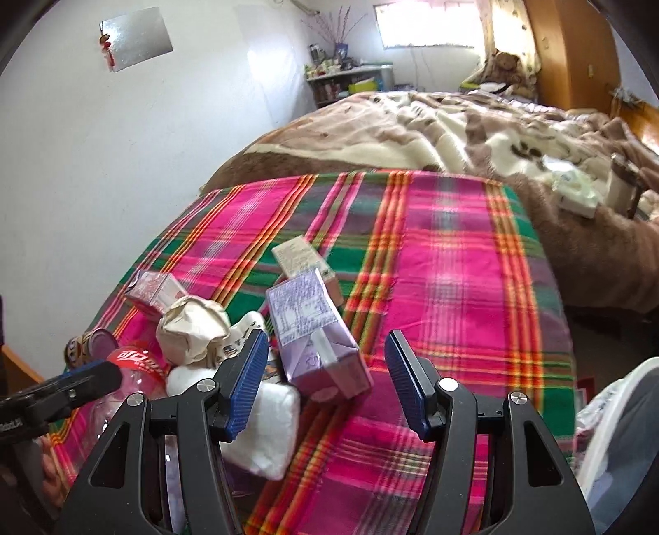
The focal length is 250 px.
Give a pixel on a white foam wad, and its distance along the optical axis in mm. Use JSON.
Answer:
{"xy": [264, 428], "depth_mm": 97}

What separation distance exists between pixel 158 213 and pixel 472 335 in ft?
4.458

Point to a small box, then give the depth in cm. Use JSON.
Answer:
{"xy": [299, 257], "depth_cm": 20.3}

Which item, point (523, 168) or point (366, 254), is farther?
point (523, 168)

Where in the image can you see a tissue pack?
(575, 196)

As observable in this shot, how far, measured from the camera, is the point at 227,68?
1.137 m

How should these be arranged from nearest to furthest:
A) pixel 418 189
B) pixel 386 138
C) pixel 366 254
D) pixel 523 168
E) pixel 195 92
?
pixel 366 254
pixel 418 189
pixel 523 168
pixel 386 138
pixel 195 92

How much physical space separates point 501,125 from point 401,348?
72.9cm

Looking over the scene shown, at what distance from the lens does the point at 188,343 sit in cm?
13.8

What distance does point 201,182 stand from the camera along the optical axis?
1.256 metres

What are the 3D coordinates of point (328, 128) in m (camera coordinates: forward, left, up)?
(0.692, -0.016, 0.446)

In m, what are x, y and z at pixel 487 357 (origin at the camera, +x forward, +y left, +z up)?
(0.135, -0.108, -0.055)

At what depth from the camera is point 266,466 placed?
3.46 inches

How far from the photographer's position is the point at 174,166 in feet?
3.550

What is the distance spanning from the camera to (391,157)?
51.1 centimetres

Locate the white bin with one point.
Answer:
[618,428]

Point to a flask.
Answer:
(622, 181)

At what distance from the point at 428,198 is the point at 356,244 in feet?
0.363

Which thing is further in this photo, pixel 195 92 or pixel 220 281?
pixel 195 92

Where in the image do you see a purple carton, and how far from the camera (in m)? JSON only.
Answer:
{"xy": [313, 321], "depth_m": 0.130}

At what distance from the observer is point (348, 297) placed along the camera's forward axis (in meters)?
0.201

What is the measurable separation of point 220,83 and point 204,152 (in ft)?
1.597

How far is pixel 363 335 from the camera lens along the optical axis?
175mm
